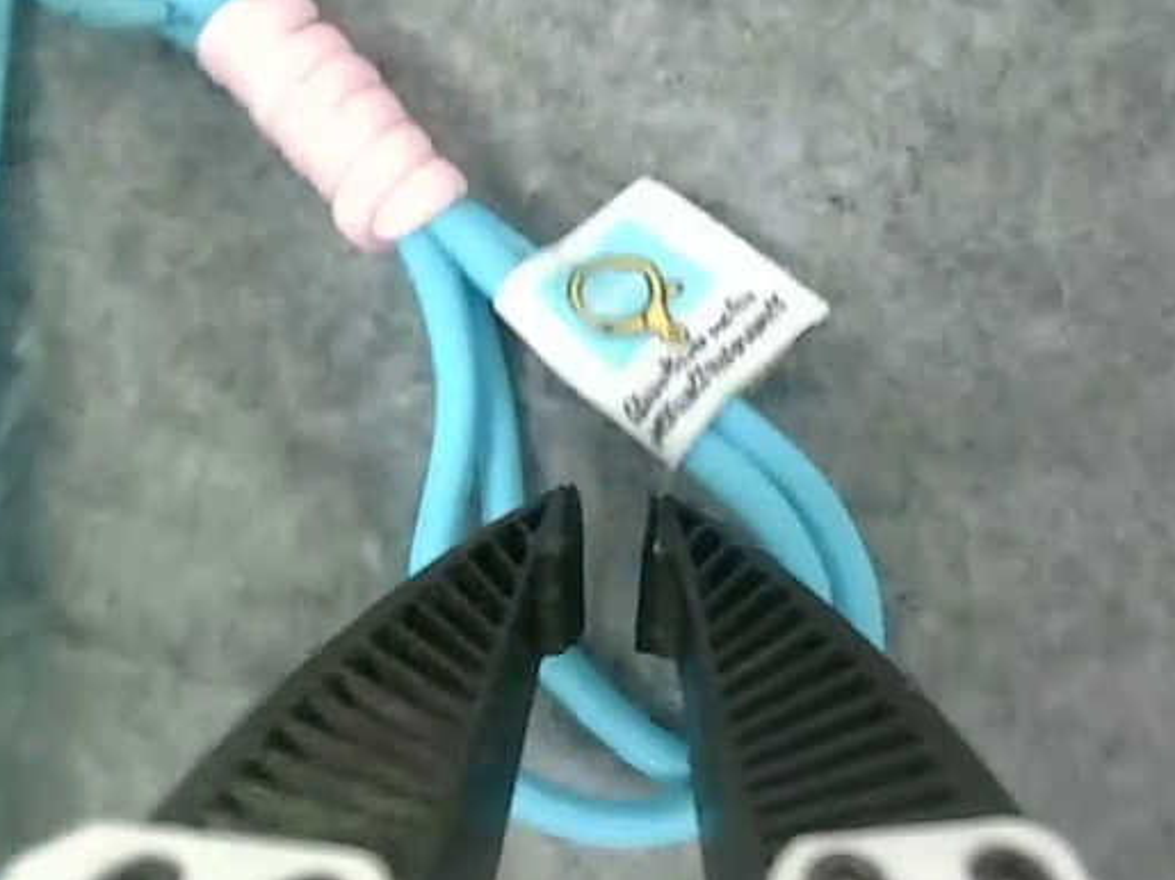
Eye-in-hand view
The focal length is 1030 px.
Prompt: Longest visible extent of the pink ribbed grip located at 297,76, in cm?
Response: Maybe 3.6 cm.

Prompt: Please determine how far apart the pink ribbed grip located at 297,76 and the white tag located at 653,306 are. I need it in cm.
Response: Best guess: 5.2 cm.

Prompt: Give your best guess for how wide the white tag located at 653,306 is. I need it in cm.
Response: Around 2.9 cm, I'd say.

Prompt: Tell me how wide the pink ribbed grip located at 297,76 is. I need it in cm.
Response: Around 1.5 cm across.

